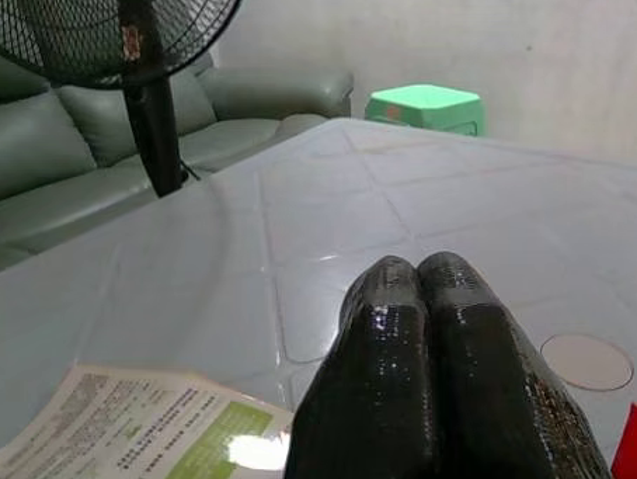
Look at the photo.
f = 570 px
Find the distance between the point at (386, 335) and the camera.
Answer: 6.5 cm
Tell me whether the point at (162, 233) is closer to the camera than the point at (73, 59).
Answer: Yes
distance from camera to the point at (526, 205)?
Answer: 51.1 cm
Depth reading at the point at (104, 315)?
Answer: 37.4 cm
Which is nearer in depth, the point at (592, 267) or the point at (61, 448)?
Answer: The point at (61, 448)
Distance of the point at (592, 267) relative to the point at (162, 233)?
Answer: 34.2 cm
